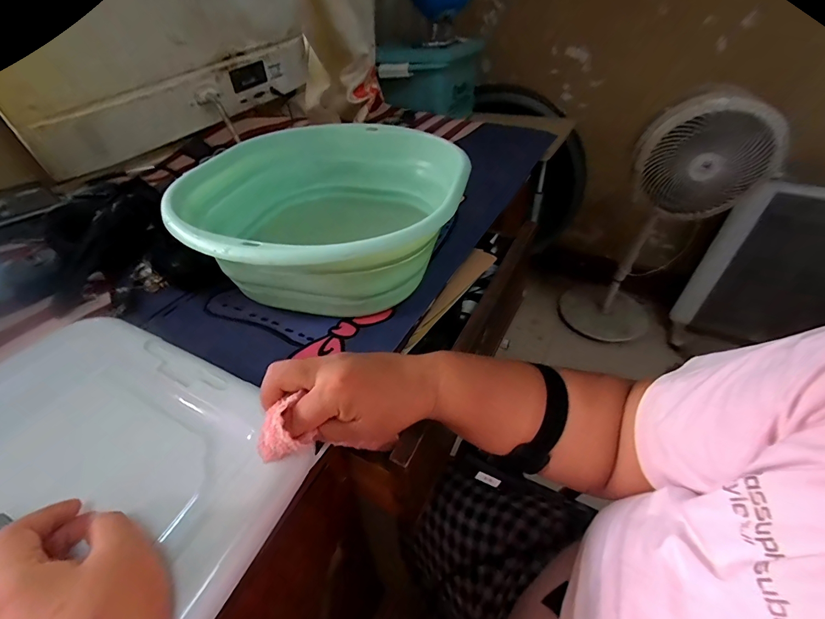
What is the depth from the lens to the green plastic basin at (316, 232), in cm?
50.8
